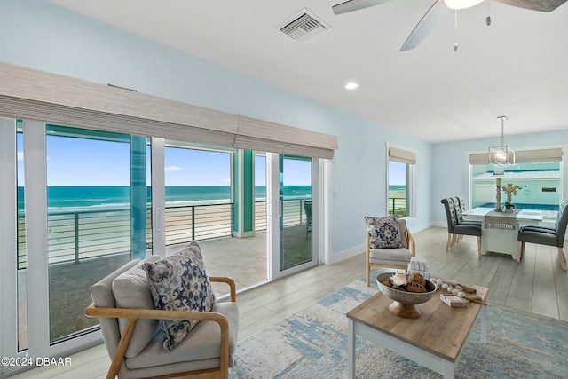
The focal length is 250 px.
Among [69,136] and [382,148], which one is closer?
[69,136]

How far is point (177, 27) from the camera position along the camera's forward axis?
6.66 feet

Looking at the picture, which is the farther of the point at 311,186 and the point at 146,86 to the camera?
the point at 311,186

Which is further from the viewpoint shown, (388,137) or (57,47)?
(388,137)

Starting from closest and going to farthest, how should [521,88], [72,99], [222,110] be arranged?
[72,99]
[222,110]
[521,88]

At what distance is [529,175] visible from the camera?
6.20 meters

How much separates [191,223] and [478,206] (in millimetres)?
7459

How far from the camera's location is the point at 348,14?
72.6 inches

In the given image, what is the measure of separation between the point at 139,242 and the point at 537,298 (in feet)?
13.6

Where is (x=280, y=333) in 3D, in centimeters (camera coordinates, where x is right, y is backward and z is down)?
(-3, -215, 122)

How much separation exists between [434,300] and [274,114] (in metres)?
2.50

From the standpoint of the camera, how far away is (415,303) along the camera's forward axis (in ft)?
4.98

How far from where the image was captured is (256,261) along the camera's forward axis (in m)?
4.16

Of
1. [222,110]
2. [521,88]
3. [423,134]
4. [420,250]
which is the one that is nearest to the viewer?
[222,110]

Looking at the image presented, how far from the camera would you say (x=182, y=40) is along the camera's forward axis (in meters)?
2.21

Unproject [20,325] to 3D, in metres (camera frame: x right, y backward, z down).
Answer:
(-1.87, -1.81, 0.96)

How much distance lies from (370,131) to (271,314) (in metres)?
3.76

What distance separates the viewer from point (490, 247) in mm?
4379

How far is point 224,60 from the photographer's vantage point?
256 centimetres

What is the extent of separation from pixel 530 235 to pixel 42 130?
612 cm

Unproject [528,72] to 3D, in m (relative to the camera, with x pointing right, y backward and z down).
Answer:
(2.63, -2.74, -1.26)

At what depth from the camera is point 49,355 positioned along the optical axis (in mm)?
1809

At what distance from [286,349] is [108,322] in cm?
125
